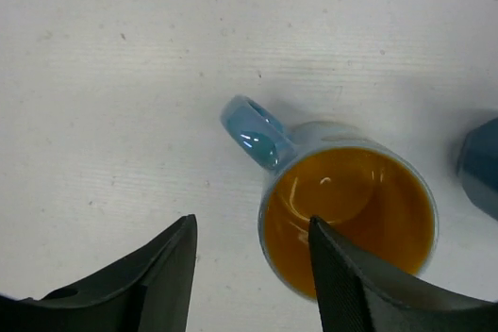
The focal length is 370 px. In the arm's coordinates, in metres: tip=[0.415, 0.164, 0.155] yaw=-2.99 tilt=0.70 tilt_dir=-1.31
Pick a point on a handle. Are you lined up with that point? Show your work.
Handle: at (257, 132)
Where the gripper would land if it went straight down: (269, 158)
Error right in the picture ≈ 0.000 m
Error up in the picture ≈ 0.029 m
Picture right, in the arm's axes = (cos(yaw), sin(yaw)) = (cos(-2.99), sin(-2.99)) = (-0.989, -0.151)
Picture up, in the arm's axes = (-sin(yaw), cos(yaw)) = (0.151, -0.989)
Move = error right × picture right + error up × picture up = 0.000 × (-0.989, -0.151) + 0.029 × (0.151, -0.989) = (0.004, -0.029) m
Target = tip + move = (0.415, 0.164) + (0.004, -0.029) = (0.419, 0.135) m
Length of the move = √(0.004² + (-0.029)²) = 0.029 m
Lined up (within 0.02 m)? 0.029 ≥ 0.02, so no
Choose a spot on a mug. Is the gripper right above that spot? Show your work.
Mug: at (328, 173)
Where the gripper would land if it went straight down: (269, 158)
Error right in the picture ≈ 0.044 m
Error up in the picture ≈ -0.009 m
Picture right, in the arm's axes = (cos(yaw), sin(yaw)) = (cos(-2.99), sin(-2.99)) = (-0.989, -0.151)
Picture up, in the arm's axes = (-sin(yaw), cos(yaw)) = (0.151, -0.989)
Move = error right × picture right + error up × picture up = 0.044 × (-0.989, -0.151) + (-0.009) × (0.151, -0.989) = (-0.045, 0.002) m
Target = tip + move = (0.415, 0.164) + (-0.045, 0.002) = (0.370, 0.166) m
Length of the move = √((-0.045)² + 0.002²) = 0.045 m
Lined up (within 0.02 m)? 0.045 ≥ 0.02, so no
